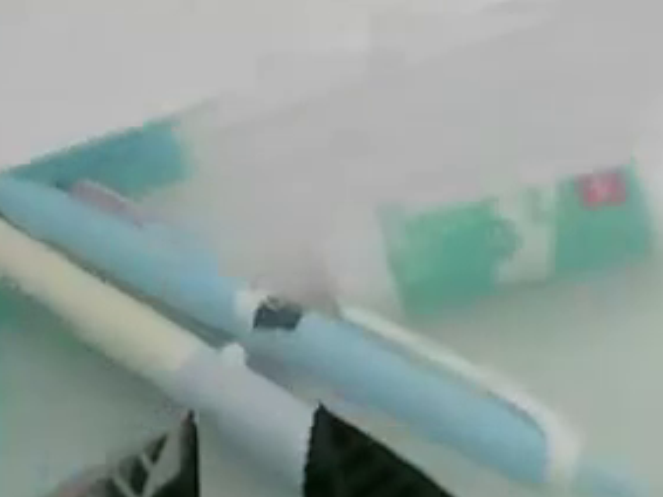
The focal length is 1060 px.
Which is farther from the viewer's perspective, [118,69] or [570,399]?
[118,69]

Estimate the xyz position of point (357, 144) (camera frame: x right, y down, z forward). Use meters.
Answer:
(0.006, -0.024, 0.244)

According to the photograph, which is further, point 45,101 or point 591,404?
point 45,101

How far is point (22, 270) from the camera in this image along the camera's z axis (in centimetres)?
23.0

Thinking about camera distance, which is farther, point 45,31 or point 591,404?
point 45,31

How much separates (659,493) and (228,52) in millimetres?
147

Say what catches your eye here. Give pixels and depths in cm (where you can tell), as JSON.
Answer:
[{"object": "small green stick", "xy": [521, 240]}, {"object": "pens", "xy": [303, 341], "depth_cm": 20.5}]

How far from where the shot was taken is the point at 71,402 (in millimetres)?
230

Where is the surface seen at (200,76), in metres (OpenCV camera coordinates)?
(-0.033, -0.044, 0.267)

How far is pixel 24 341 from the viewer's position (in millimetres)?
241

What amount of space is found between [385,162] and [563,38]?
0.05 m

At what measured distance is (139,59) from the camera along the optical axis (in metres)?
0.28

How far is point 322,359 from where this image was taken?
0.665ft

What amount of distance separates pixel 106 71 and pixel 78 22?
0.02 metres

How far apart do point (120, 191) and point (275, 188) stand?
38mm

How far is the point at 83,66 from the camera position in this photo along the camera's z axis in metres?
0.28

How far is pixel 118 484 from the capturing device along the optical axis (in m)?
0.11

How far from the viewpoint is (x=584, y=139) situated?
0.752 ft
